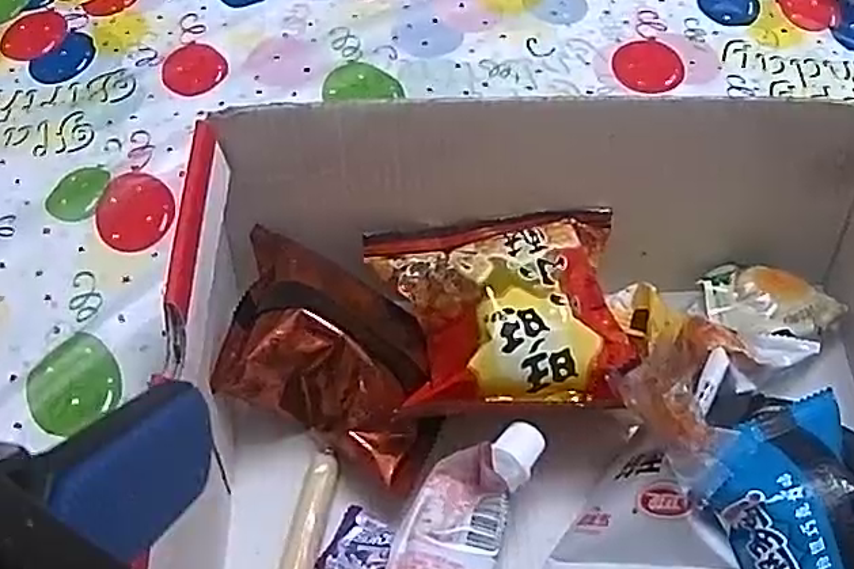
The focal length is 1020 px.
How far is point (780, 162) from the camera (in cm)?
42.2
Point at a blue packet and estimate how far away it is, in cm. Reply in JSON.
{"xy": [804, 523], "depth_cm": 31.3}
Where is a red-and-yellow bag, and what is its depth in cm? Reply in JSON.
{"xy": [519, 319], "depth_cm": 36.6}
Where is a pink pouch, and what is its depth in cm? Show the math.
Pixel: (451, 543)
Edges: (403, 517), (503, 549)
Apparent size = sqrt((503 - 403)^2 + (549 - 517)^2) = 105 px
Physical size ≈ 3.3 cm
Depth = focal length * physical size / apparent size = 1020 * 3.3 / 105 = 32.1 cm
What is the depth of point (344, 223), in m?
0.41
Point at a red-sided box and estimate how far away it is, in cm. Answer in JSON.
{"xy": [553, 167], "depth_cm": 41.2}
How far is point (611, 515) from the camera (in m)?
0.35
